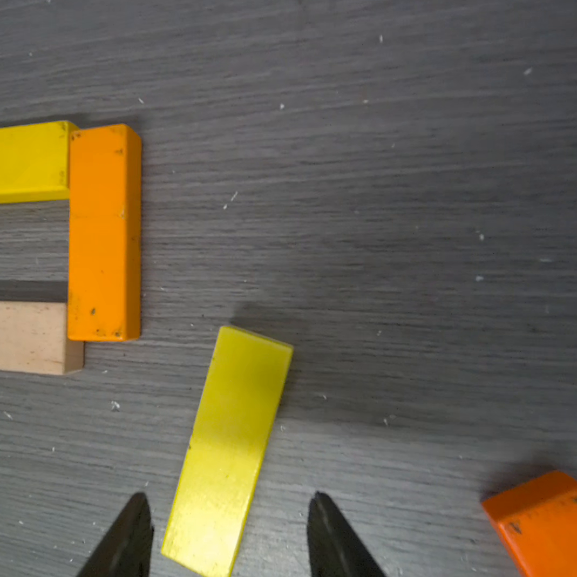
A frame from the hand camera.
Operator: how wide the tilted yellow plank is? A rough figure will do.
Robot: 29 millimetres
